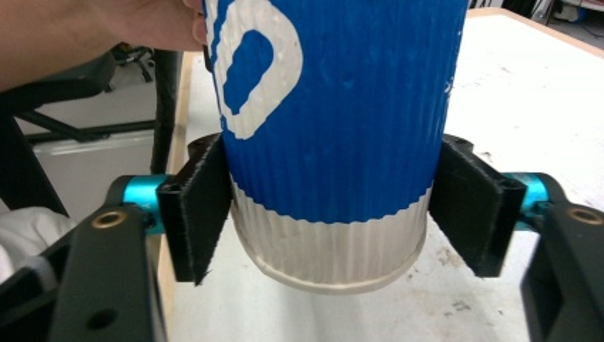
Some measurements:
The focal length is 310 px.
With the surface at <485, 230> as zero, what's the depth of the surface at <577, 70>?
The front-to-back separation from the surface at <485, 230> back to the surface at <577, 70> is 287 mm.

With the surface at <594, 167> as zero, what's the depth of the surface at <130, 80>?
The front-to-back separation from the surface at <594, 167> back to the surface at <130, 80> is 1490 mm.

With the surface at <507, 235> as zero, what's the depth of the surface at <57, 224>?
The front-to-back separation from the surface at <507, 235> back to the surface at <57, 224> is 218 mm.

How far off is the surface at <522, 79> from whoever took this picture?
The z-distance from the camera to the surface at <522, 79> is 357 mm.

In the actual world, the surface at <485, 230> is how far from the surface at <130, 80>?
Measured in 3D, the distance from the surface at <485, 230> to the surface at <130, 80> is 2016 mm.

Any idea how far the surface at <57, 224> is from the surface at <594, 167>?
The Euclidean distance from the surface at <57, 224> to the surface at <594, 167> measures 476 mm.

